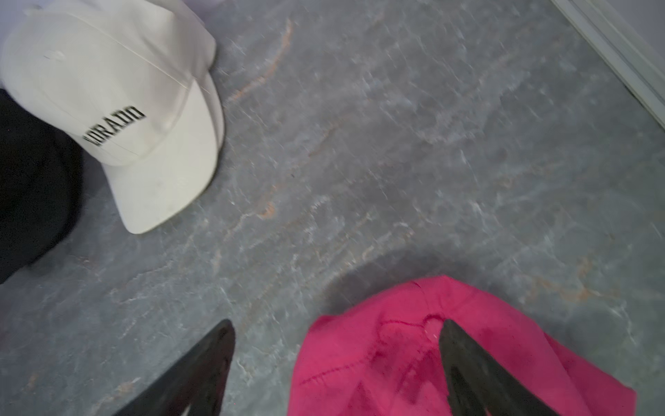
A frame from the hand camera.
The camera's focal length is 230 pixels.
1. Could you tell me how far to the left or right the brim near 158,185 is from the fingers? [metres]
0.204 m left, roughly.
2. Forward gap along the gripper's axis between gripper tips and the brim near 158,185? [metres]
Looks like 0.182 m.
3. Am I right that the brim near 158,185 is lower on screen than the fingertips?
No.
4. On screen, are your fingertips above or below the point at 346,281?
In the image, the fingertips are below the point at 346,281.
